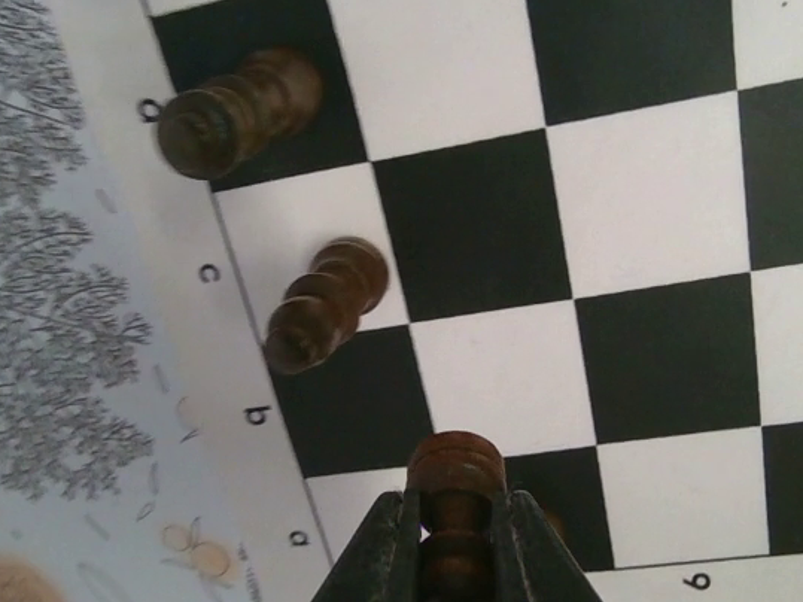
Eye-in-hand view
Prompt: open gripper how much for the dark brown pawn at (335, 291)?
Response: 1.4 cm.

Prompt: What distance is the board from the camera at?
Response: 12.9 cm.

Prompt: From this vantage point, how far off is the dark brown pawn at (335, 291)?
Response: 11.9 cm.

Prompt: Kindly provide the distance between the board at (692, 157) and the dark brown pawn at (335, 291).
Response: 7.5 cm.

